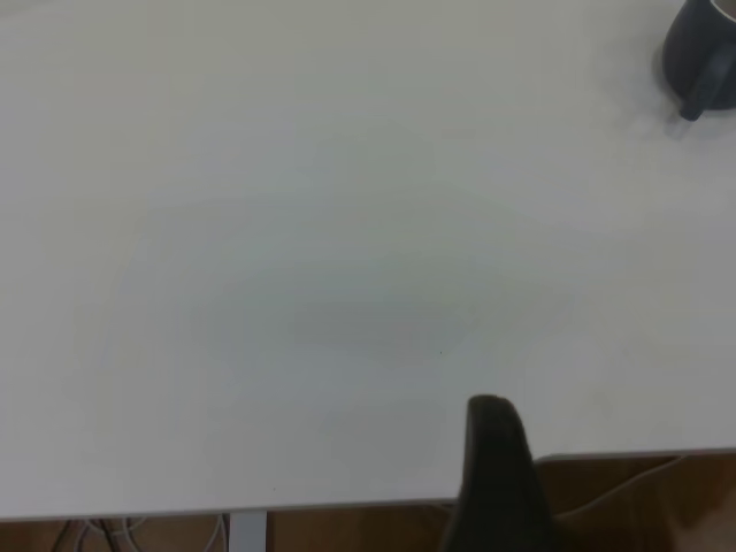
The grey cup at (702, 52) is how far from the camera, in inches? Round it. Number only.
21
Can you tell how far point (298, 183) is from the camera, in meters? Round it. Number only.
0.55
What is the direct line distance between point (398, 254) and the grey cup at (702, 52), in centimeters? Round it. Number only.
27
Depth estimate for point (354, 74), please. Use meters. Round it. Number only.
0.59
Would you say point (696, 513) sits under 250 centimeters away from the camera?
Yes.
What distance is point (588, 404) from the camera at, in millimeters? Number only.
472
